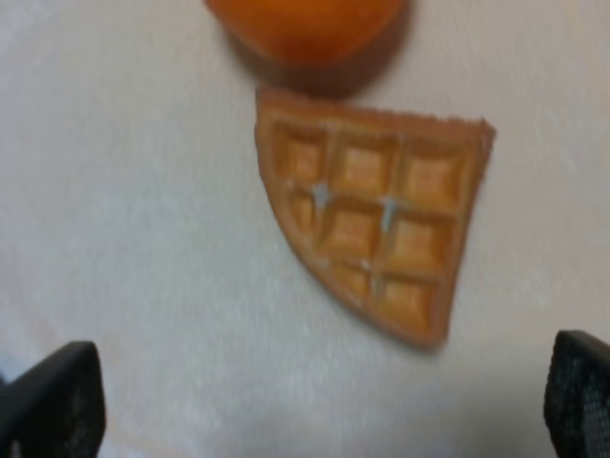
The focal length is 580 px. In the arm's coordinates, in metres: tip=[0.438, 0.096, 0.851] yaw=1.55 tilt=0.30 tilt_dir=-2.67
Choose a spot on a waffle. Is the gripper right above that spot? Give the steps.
Waffle: pixel (376, 234)
Spot straight below the gripper: (339, 286)
Gap right in the picture ≈ 0.013 m
Gap up in the picture ≈ 0.018 m
Picture right, in the arm's axes = (cos(yaw), sin(yaw)) = (cos(1.55), sin(1.55)) = (0.021, 1.000)
Picture up, in the arm's axes = (-sin(yaw), cos(yaw)) = (-1.000, 0.021)
Move = gap right × picture right + gap up × picture up = 0.013 × (0.021, 1.000) + 0.018 × (-1.000, 0.021) = (-0.018, 0.013) m
New position = tip + move = (0.438, 0.096) + (-0.018, 0.013) = (0.420, 0.109) m
Length of the move = √((-0.018)² + 0.013²) = 0.022 m
Lined up (within 0.02 m)? 0.022 ≥ 0.02, so no
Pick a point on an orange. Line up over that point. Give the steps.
Orange: pixel (305, 19)
Spot straight below the gripper: (339, 286)
Gap right in the picture ≈ -0.011 m
Gap up in the picture ≈ 0.083 m
Picture right, in the arm's axes = (cos(yaw), sin(yaw)) = (cos(1.55), sin(1.55)) = (0.021, 1.000)
Picture up, in the arm's axes = (-sin(yaw), cos(yaw)) = (-1.000, 0.021)
Move = gap right × picture right + gap up × picture up = -0.011 × (0.021, 1.000) + 0.083 × (-1.000, 0.021) = (-0.083, -0.009) m
New position = tip + move = (0.438, 0.096) + (-0.083, -0.009) = (0.355, 0.087) m
Length of the move = √((-0.083)² + (-0.009)²) = 0.083 m
Lined up to begin with (within 0.02 m)? 0.083 ≥ 0.02, so no
